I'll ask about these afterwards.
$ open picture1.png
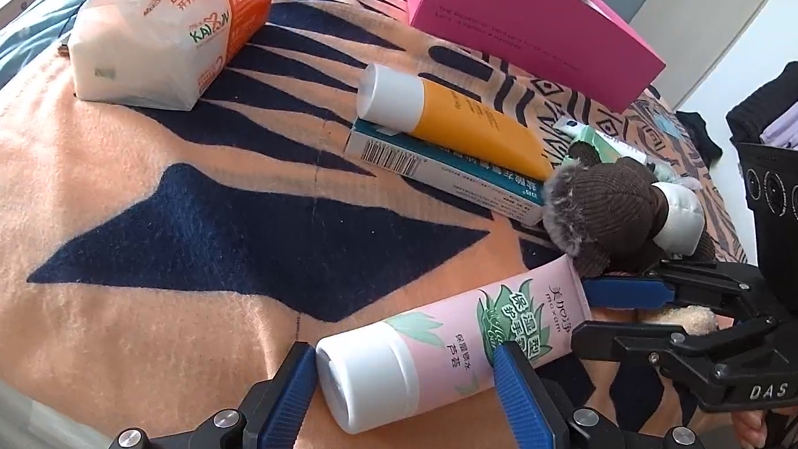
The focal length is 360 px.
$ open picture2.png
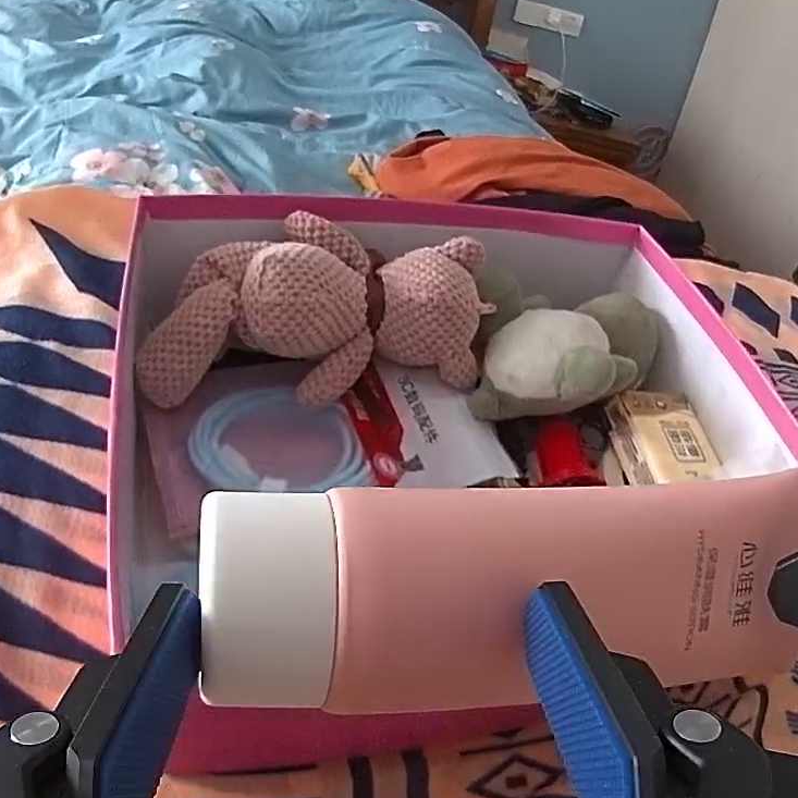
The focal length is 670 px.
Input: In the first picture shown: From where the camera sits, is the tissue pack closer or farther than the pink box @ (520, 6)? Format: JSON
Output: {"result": "closer"}
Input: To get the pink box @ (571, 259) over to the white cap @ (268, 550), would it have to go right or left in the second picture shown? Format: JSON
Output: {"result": "left"}
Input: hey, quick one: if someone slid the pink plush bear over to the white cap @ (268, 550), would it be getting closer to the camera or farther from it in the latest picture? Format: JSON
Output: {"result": "closer"}
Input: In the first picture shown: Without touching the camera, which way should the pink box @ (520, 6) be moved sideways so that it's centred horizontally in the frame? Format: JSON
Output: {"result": "left"}
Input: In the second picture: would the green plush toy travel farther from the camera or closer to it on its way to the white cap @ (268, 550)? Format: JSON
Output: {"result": "closer"}
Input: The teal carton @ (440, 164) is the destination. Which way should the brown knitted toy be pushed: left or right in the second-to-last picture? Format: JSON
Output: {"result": "left"}
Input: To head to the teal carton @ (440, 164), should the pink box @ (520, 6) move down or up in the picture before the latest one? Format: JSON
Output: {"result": "down"}
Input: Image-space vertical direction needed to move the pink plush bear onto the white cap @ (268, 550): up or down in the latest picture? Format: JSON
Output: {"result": "down"}
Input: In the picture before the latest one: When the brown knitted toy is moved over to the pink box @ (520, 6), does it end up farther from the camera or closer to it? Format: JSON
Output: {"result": "farther"}
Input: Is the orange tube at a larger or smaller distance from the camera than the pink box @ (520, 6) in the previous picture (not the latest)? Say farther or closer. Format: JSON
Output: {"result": "closer"}
